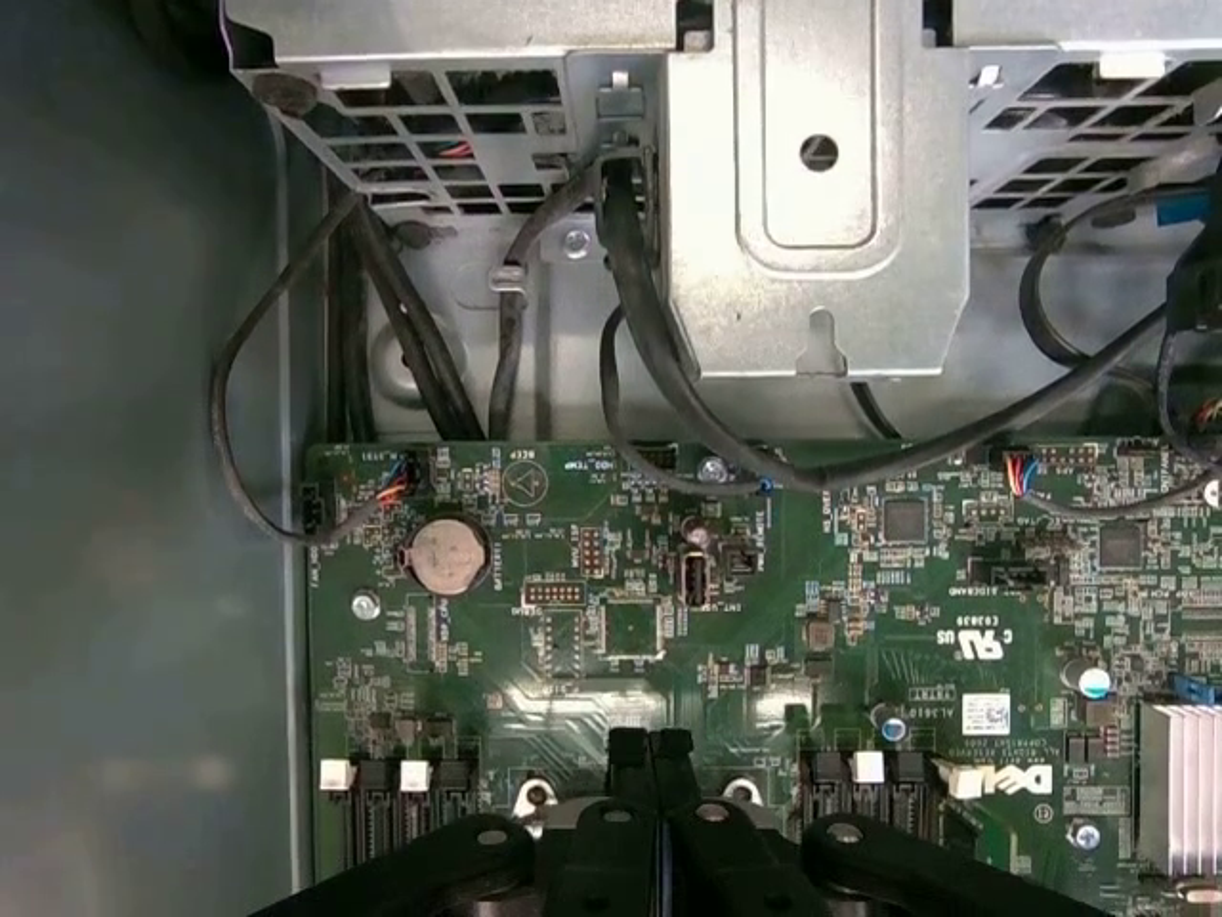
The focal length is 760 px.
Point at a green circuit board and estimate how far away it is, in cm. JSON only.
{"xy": [778, 621], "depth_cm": 20.4}
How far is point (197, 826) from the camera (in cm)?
15.7
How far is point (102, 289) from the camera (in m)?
0.13
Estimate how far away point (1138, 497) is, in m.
0.20
